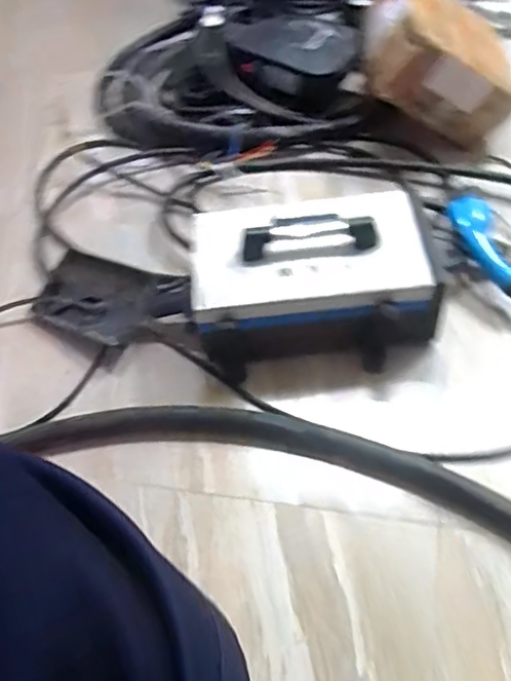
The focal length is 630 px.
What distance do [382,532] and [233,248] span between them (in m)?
0.55

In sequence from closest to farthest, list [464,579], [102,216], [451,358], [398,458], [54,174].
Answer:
[464,579]
[398,458]
[451,358]
[102,216]
[54,174]

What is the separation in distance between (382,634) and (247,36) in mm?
1437

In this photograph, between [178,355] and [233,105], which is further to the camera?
[233,105]

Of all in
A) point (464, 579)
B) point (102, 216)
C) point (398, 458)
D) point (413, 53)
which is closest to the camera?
point (464, 579)

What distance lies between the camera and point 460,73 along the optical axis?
1.33 meters

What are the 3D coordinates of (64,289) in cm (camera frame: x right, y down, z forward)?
(-39.1, -10.1, 131.7)

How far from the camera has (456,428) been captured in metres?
1.06

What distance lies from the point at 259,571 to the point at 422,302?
50.1cm

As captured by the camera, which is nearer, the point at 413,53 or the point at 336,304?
the point at 336,304

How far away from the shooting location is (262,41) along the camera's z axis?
63.87 inches

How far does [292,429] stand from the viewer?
1.03 metres

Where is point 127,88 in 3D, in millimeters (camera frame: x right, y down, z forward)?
(-367, -726, 1886)

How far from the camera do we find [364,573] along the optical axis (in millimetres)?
898

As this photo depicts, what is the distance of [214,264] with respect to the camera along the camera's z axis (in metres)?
1.11

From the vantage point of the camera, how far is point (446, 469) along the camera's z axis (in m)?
0.96

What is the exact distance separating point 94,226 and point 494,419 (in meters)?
0.96

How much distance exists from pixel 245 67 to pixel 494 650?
1.43 m

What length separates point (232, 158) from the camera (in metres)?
1.50

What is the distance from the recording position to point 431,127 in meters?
1.48

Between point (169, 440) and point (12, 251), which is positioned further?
point (12, 251)

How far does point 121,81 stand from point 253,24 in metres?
0.46

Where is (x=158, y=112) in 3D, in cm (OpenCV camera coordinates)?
(-24.6, -58.3, 166.7)
